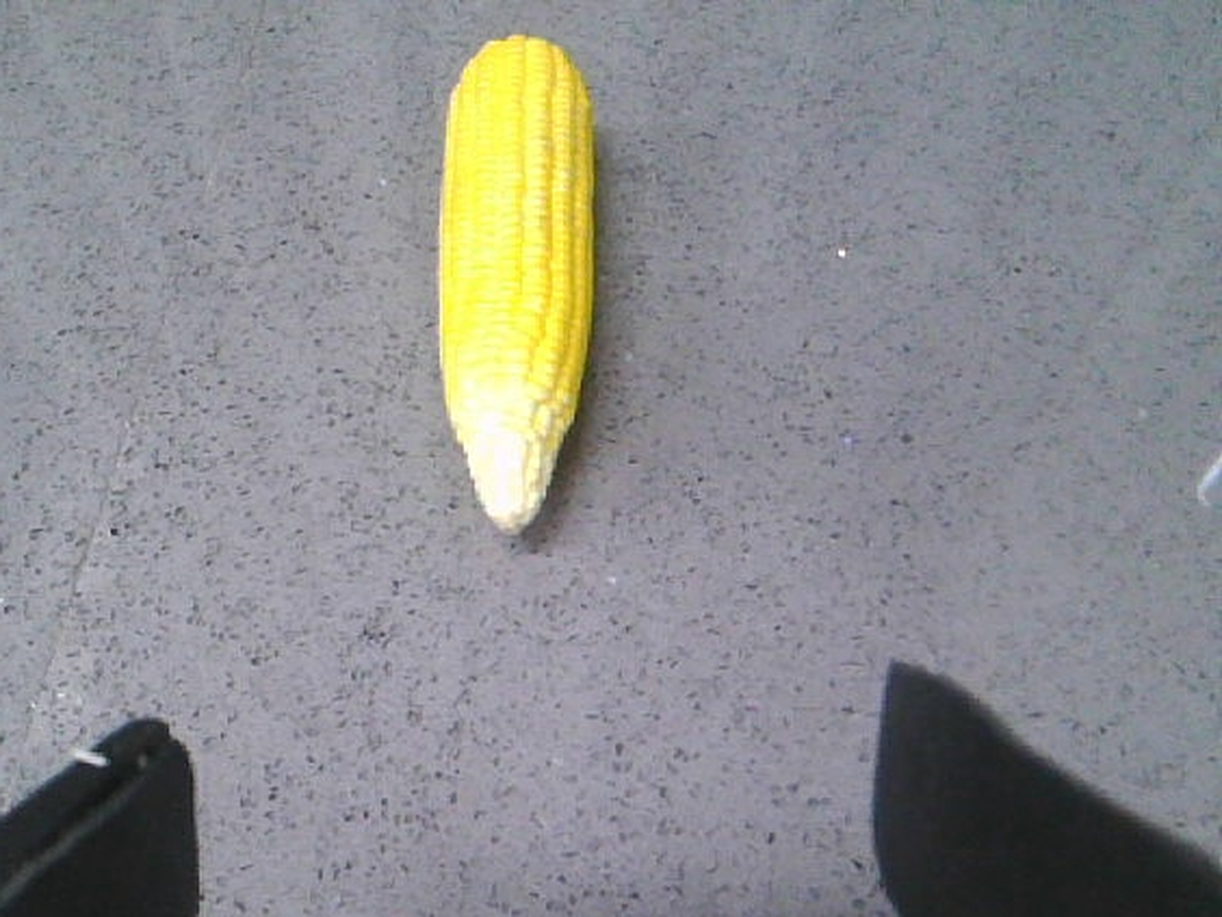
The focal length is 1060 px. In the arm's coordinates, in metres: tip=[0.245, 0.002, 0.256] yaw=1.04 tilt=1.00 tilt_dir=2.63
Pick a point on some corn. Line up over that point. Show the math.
Corn: pixel (518, 261)
Going straight down, the gripper lands: below the picture
Offset right in the picture: about -0.007 m
Offset up in the picture: about 0.194 m
Picture right, in the arm's axes = (cos(yaw), sin(yaw)) = (cos(1.04), sin(1.04)) = (0.506, 0.862)
Picture up, in the arm's axes = (-sin(yaw), cos(yaw)) = (-0.862, 0.506)
Move = offset right * picture right + offset up * picture up = -0.007 * (0.506, 0.862) + 0.194 * (-0.862, 0.506) = (-0.171, 0.092) m
New position = tip + move = (0.245, 0.002) + (-0.171, 0.092) = (0.074, 0.094) m
Distance to move = sqrt((-0.171)^2 + 0.092^2) = 0.194 m
Lined up before the move (within 0.02 m)? 0.194 >= 0.02, so no
